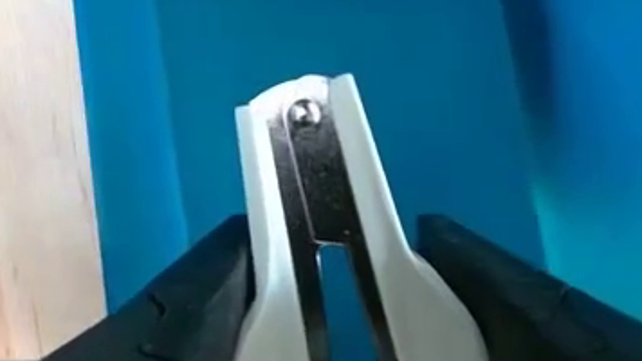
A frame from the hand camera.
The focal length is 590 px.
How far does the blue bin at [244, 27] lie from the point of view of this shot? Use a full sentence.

The range from the camera to the blue bin at [244, 27] is 17.5 cm.

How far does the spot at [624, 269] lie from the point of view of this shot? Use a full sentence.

The range from the camera to the spot at [624, 269] is 15.5 cm.

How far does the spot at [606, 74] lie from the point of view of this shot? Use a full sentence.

The range from the camera to the spot at [606, 74] is 14.9 cm.

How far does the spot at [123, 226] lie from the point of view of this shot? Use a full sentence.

The range from the camera to the spot at [123, 226] is 11.9 cm.

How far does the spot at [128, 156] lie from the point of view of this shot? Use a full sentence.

The range from the camera to the spot at [128, 156] is 13.6 cm.

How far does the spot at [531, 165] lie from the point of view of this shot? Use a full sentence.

The range from the camera to the spot at [531, 165] is 18.3 cm.

